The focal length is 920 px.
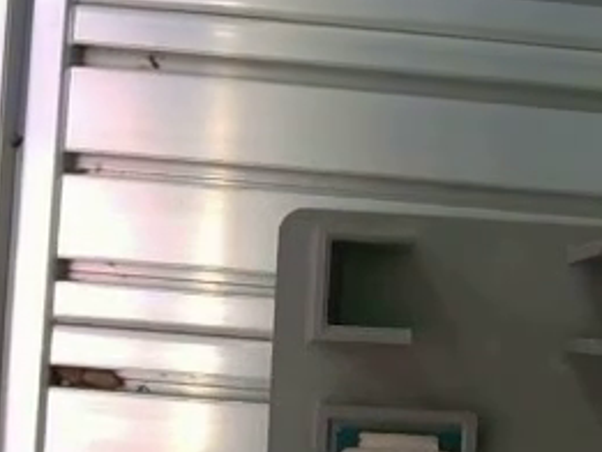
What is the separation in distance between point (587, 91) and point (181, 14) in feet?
0.51

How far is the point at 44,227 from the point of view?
0.35 m

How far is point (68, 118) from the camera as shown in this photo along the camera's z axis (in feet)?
1.16

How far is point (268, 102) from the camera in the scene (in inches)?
13.79

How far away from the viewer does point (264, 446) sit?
0.34m

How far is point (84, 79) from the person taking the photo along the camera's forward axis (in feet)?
1.16

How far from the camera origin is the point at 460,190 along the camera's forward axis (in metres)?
0.35

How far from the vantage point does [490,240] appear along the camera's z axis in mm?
336

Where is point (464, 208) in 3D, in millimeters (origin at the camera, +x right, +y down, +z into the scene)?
(62, -6, 345)

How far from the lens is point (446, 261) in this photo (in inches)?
13.23

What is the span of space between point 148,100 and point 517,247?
0.15 metres

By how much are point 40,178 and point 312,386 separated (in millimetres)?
127

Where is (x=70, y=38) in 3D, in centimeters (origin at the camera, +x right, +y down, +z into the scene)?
(-8.5, -6.9, 35.6)

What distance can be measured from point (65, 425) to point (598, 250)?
203 millimetres

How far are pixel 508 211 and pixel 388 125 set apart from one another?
5.5 cm

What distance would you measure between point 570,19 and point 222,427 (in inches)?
7.93

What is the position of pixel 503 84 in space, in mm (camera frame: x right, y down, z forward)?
(76, -53, 350)

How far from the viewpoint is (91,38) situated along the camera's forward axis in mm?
355
